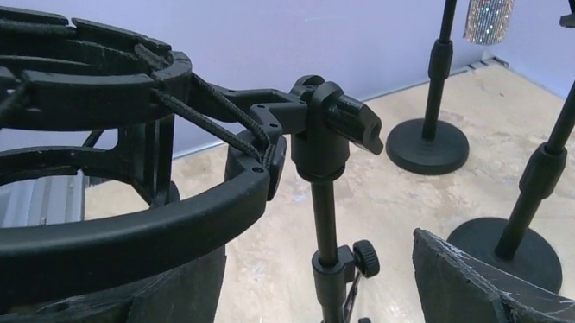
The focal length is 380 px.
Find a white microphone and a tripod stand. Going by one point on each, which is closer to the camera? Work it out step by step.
White microphone: at (482, 2), depth: about 33.5 cm
Tripod stand: at (339, 123), depth: about 13.1 cm
Depths: 13.1 < 33.5
Closer to the camera: tripod stand
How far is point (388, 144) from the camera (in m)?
0.51
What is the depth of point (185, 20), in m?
0.49
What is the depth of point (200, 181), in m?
0.50
